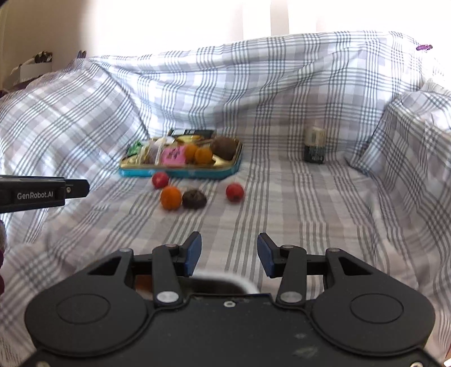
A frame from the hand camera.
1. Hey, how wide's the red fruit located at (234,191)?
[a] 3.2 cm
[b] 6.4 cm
a
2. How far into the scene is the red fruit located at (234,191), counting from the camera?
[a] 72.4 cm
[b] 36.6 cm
b
